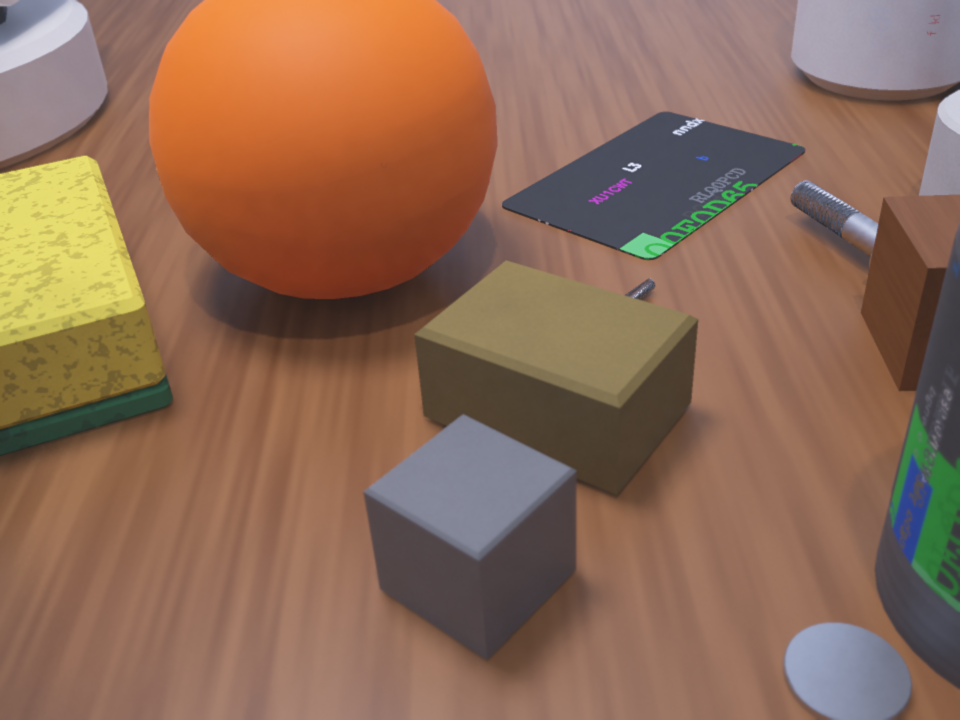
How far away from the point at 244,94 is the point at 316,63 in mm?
16

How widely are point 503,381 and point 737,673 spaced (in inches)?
2.67

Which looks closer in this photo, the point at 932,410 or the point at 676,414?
the point at 932,410

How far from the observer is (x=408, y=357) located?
0.236 metres

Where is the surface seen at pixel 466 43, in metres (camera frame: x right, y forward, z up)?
(-0.003, 0.233, 0.073)

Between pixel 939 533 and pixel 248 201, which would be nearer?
pixel 939 533

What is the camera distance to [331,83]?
20.7cm

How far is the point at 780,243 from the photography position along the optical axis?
26.9 centimetres

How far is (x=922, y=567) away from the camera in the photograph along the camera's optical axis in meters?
0.154

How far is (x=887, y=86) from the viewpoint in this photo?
1.095 ft

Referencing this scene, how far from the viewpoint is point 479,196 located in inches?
9.52

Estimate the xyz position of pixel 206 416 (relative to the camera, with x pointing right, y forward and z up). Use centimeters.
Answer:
(-6.0, 22.2, -1.2)

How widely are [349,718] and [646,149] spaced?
216 mm

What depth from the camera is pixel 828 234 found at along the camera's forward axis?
271 mm

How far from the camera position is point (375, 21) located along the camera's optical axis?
214 millimetres

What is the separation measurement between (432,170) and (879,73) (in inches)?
7.42

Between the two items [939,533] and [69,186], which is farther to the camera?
[69,186]

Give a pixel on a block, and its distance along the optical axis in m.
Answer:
[560, 369], 0.188 m
